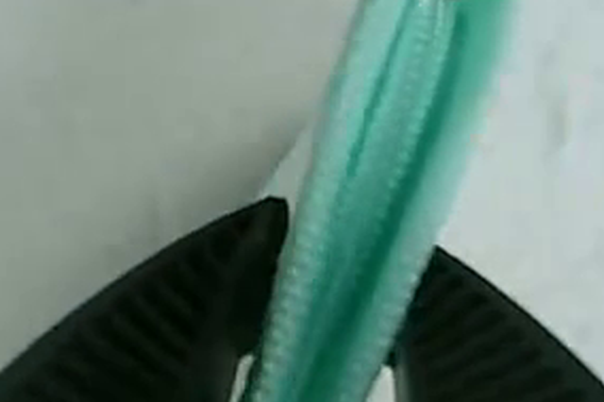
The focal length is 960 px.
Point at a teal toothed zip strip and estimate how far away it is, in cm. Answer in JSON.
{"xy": [351, 228], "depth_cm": 12.7}
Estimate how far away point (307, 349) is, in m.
0.12
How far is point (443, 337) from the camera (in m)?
0.11
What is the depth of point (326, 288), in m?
0.12
